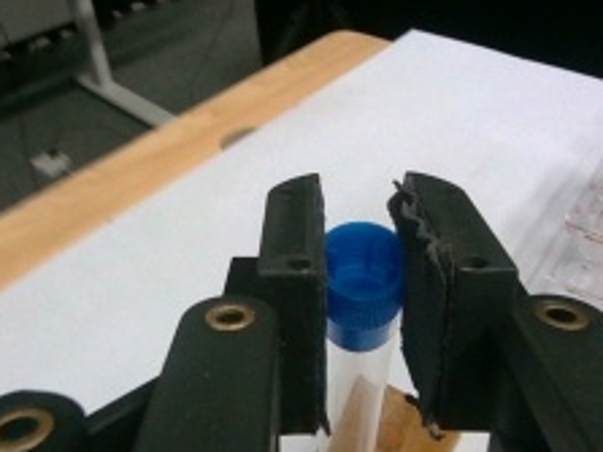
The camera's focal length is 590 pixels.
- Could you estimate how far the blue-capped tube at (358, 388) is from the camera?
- That's 10.3 cm.
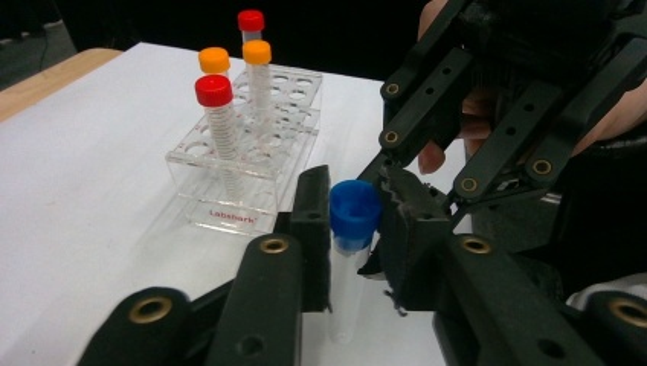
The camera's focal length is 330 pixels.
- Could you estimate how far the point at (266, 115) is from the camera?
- That's 27.5 cm.
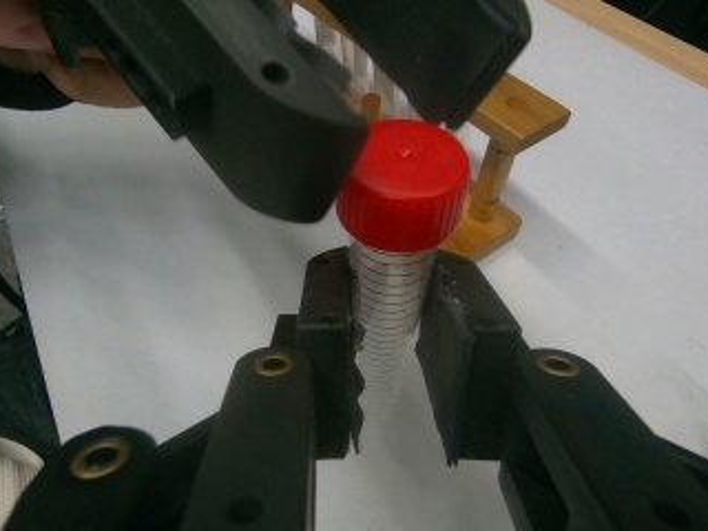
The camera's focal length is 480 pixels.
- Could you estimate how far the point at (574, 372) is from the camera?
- That's 7.0 cm.
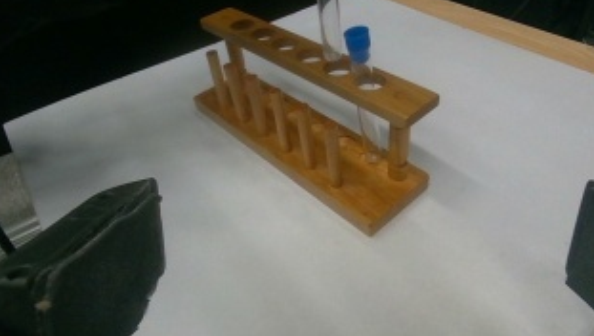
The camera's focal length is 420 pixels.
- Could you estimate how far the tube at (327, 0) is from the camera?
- That's 27.1 cm.
